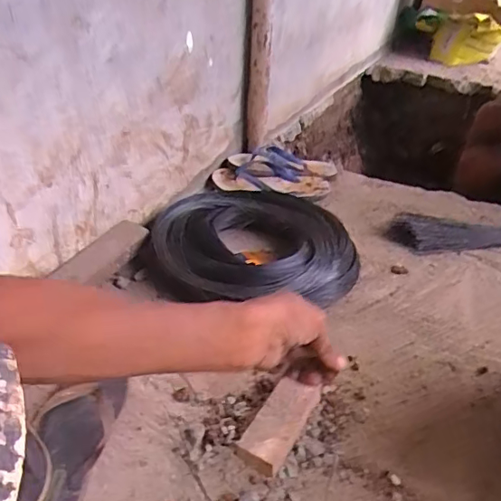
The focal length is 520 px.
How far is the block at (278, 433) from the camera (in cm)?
67.0
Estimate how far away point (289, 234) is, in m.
0.92
